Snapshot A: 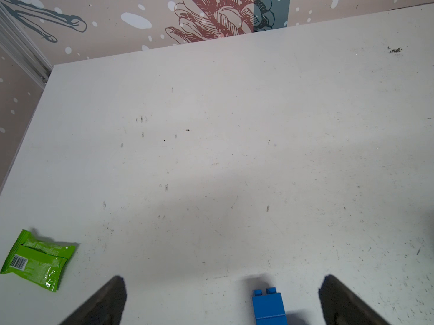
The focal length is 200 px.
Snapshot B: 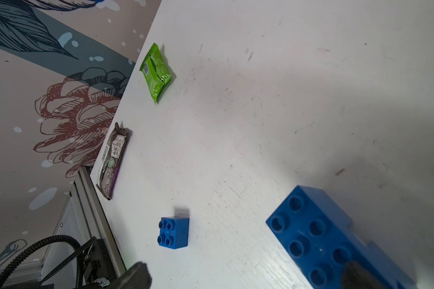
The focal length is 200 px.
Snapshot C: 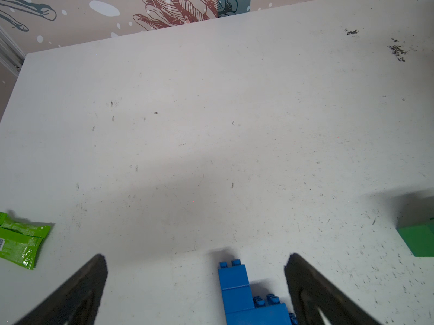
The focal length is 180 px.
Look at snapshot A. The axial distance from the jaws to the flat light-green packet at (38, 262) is 121mm.
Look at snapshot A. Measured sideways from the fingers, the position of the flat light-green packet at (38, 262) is 242mm left.
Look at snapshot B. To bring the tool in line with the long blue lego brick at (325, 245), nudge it right.
